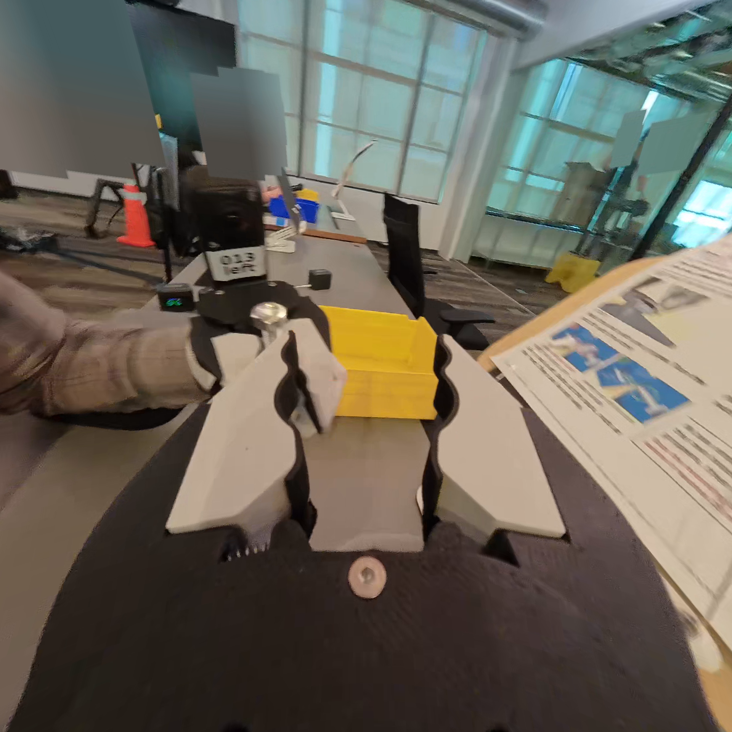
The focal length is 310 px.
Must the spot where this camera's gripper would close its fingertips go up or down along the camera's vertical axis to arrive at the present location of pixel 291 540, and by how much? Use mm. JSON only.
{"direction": "down", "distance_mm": 47}

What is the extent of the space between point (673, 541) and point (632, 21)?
4.238m

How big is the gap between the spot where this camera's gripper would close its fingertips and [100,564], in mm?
120

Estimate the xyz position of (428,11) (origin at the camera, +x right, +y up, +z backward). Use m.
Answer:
(0.777, 4.393, -3.807)

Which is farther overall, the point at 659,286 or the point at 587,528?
the point at 659,286

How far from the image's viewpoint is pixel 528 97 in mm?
4178

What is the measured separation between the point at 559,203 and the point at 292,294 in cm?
622.0

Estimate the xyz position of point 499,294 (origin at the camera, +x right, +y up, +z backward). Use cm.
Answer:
(171.0, 91.0, -393.1)

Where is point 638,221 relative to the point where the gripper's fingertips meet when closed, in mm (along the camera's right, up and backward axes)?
(3939, 2081, -4296)

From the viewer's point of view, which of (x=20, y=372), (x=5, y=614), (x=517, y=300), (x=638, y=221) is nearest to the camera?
(x=5, y=614)

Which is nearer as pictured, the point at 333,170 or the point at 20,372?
the point at 20,372

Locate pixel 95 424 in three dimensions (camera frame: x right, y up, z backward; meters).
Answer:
(-0.345, -0.074, -0.391)

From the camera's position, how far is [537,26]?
11.379ft

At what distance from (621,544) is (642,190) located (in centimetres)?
644.3

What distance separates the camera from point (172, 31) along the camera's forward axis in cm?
252.8

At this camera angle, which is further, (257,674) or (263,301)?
(263,301)

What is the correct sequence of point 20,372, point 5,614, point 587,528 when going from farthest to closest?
point 20,372, point 5,614, point 587,528

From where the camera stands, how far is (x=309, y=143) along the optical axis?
4372mm

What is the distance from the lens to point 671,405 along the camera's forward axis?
229 mm

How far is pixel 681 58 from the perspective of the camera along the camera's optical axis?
11.197 feet

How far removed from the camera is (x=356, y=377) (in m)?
0.439

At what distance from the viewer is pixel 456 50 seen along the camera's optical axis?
13.328 feet

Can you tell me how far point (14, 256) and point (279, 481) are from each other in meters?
3.721

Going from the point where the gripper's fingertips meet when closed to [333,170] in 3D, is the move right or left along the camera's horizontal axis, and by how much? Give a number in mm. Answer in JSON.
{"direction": "left", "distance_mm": 494}

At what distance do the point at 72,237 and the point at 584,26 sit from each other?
5.328 meters

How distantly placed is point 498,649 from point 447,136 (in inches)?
230.84

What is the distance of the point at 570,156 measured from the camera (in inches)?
183.58
